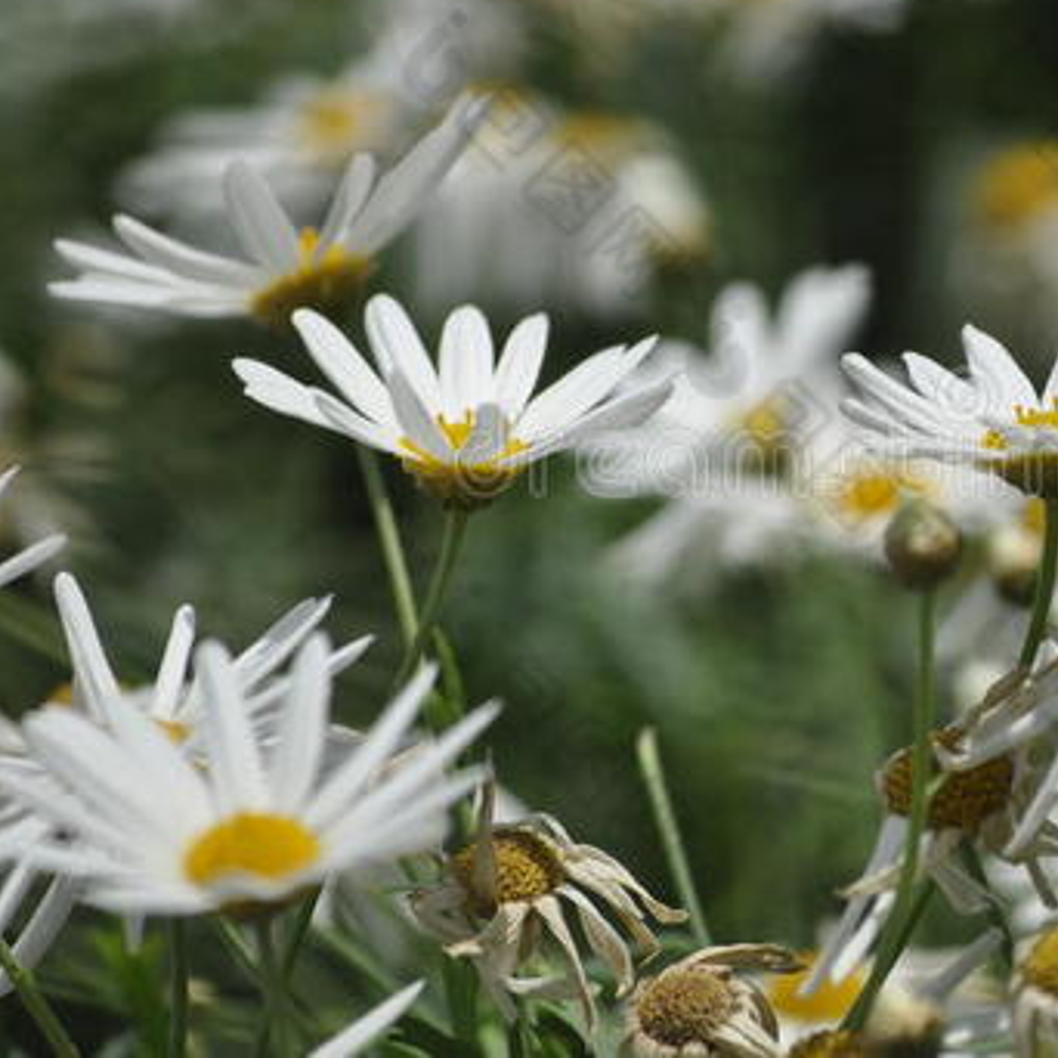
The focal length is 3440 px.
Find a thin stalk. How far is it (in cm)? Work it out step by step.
Pixel: (917, 818)
Opposite edges: (858, 1031), (932, 589)
Size in the image = sqrt((932 - 858)**2 + (1031 - 589)**2) = 448 px
Real size ~ 4.2 cm
Depth = focal length * real size / size in the image = 3440 * 4.2 / 448 = 32.2 cm
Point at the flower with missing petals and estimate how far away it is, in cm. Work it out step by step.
Pixel: (456, 397)
Opposite edges: (236, 372), (654, 409)
Size in the image = sqrt((654 - 236)**2 + (409 - 372)**2) = 420 px
Real size ~ 4.3 cm
Depth = focal length * real size / size in the image = 3440 * 4.3 / 420 = 35.2 cm
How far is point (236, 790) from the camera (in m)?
0.300
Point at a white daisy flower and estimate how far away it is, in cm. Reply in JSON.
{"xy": [230, 793], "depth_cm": 30.0}
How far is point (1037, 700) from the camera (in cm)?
33.2
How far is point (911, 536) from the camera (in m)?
0.334
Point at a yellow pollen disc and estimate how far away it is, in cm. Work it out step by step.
Pixel: (252, 849)
Opposite edges: (184, 858), (317, 839)
Size in the image = sqrt((317 - 184)**2 + (858 - 839)**2) = 134 px
Real size ~ 1.1 cm
Depth = focal length * real size / size in the image = 3440 * 1.1 / 134 = 28.2 cm
